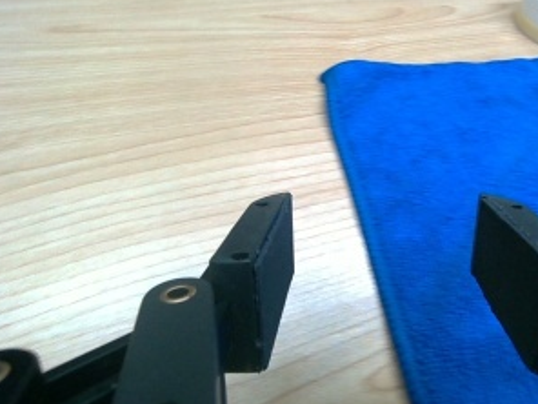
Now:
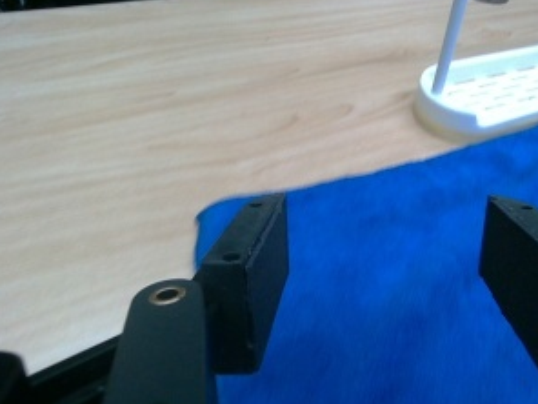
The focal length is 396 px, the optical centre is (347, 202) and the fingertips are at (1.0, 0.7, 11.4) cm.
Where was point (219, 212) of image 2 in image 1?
[346, 72]
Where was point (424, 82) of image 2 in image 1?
out of view
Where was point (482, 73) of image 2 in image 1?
out of view
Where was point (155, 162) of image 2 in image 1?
[272, 28]
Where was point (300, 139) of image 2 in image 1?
[408, 28]
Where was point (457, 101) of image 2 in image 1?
out of view
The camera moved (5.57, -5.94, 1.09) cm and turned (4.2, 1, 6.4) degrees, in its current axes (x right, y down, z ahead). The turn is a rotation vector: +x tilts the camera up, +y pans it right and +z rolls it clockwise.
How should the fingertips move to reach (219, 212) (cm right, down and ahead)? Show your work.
Match in image 1: (346, 72)
Lens distortion: small
Without the rotation = (346, 72) rotated by (-4.2, -1, -6.4) degrees = (327, 105)
Shift in x = 327 - 219 = 108 px
Pixels from centre = 327 - 347 = -20 px
Depth = (focal length * move right - pixels from centre * move ahead) / shift = (396 * 5.57 - (-20) * 1.09) / 108 = (2205.72 - (-21.8)) / 108 = 2227.52 / 108 = 20.6 cm
Right of the camera = (x - centre x) * depth / focal length = (219 - 347) * 20.6 / 396 = -6.7 cm
Down from the camera = (y - centre y) * depth / focal length = (212 - 202) * 20.6 / 396 = 0.5 cm
From the fingertips = (right, down, depth) - fingertips = (-6.7, 0.5, 20.6) - (1.0, 0.7, 11.4) = (-7.7, -0.2, 9.2) cm
If I closed now, would that point be between the fingertips? no
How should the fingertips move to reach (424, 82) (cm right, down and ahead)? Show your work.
Match in image 1: out of view, so can't triangulate
Depth ~ 27.5 cm
Right of the camera = (x - centre x) * depth / focal length = (424 - 347) * 27.5 / 396 = 5.3 cm
Down from the camera = (y - centre y) * depth / focal length = (82 - 202) * 27.5 / 396 = -8.3 cm
From the fingertips = (right, down, depth) - fingertips = (5.3, -8.3, 27.5) - (1.0, 0.7, 11.4) = (4.3, -9.0, 16.1) cm
If I closed now, would that point be between the fingertips? no
